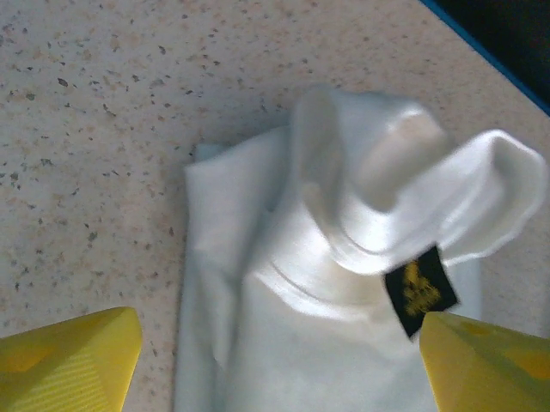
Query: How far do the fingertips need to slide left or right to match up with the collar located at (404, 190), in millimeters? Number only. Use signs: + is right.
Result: 52
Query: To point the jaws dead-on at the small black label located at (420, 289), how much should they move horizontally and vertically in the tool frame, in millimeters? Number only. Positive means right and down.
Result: 63, 28
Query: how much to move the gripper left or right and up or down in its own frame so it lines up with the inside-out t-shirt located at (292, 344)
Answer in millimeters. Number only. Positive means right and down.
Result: 6, 47
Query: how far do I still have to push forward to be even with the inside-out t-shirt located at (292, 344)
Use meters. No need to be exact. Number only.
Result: 0.03
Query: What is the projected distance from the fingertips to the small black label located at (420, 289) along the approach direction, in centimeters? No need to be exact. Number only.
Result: 5
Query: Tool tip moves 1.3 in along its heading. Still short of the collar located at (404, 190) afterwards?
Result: yes
